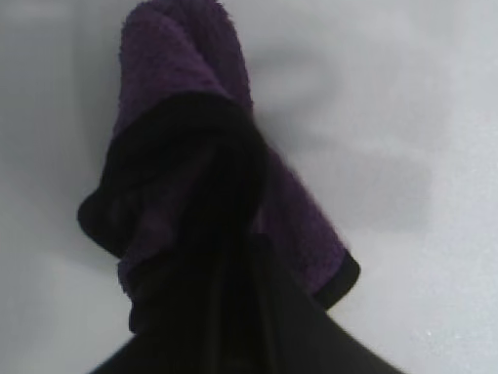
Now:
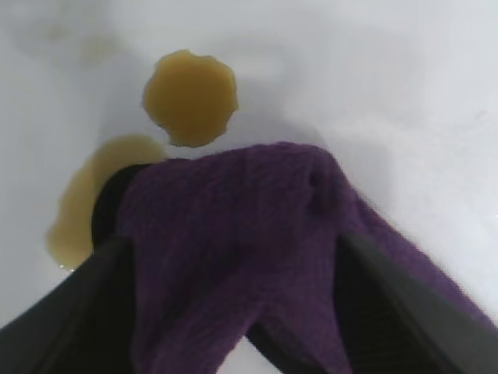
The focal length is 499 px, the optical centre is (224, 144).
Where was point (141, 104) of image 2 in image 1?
out of view
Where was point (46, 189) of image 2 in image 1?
out of view
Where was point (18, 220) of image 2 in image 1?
out of view
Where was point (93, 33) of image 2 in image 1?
out of view
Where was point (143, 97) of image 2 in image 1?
out of view
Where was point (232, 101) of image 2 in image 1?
out of view
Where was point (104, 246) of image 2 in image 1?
on the gripper
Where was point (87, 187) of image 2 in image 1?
out of view
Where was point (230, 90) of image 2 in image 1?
out of view
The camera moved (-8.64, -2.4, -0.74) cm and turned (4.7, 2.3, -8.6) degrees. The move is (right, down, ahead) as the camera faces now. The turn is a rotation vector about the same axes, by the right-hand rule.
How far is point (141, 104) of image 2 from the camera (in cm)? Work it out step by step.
Match in image 1: out of view, so can't triangulate
Depth ≈ 16.9 cm
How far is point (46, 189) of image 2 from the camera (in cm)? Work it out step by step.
Match in image 1: out of view, so can't triangulate
Depth ≈ 17.7 cm
